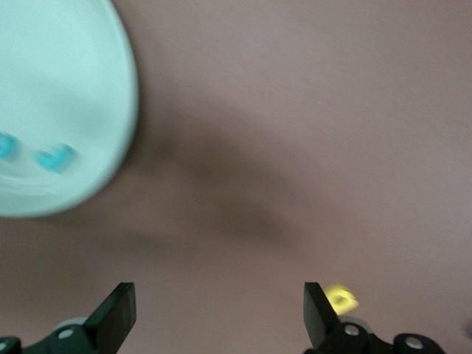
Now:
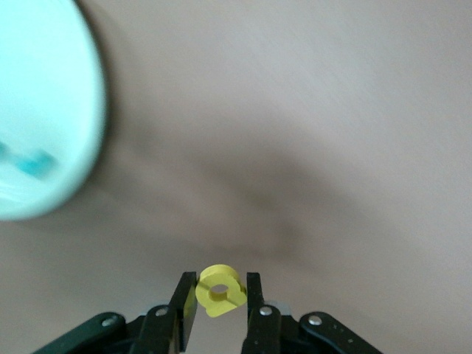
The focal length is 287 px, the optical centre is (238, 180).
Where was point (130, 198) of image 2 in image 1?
[157, 188]
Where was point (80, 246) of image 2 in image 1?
[103, 237]
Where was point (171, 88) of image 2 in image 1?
[198, 83]
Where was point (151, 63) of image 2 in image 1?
[179, 58]
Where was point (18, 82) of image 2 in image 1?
[35, 76]
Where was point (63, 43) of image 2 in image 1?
[88, 37]
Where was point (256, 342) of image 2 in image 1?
on the gripper
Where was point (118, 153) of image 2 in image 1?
[144, 144]
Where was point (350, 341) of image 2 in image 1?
on the gripper
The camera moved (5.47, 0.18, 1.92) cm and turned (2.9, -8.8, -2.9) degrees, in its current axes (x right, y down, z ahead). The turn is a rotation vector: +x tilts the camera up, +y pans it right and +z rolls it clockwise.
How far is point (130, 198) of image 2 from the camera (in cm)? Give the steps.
Match in image 1: (157, 188)
Lens distortion: small
Corrected for the turn = (157, 188) rotated by (-2.9, 8.8, 2.9) degrees = (202, 199)
Shift in x = 202 - 130 = 72 px
Pixels from centre = 202 - 238 = -36 px
Depth = (focal length * move right - pixels from centre * move ahead) / shift = (287 * 5.47 - (-36) * 1.92) / 72 = (1569.89 - (-69.12)) / 72 = 1639.01 / 72 = 22.8 cm
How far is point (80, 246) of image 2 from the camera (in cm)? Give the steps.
Match in image 1: (103, 237)
Lens distortion: small
Corrected for the turn = (103, 237) rotated by (-2.9, 8.8, 2.9) degrees = (150, 243)
Shift in x = 150 - 80 = 70 px
Pixels from centre = 150 - 238 = -88 px
Depth = (focal length * move right - pixels from centre * move ahead) / shift = (287 * 5.47 - (-88) * 1.92) / 70 = (1569.89 - (-168.96)) / 70 = 1738.85 / 70 = 24.8 cm
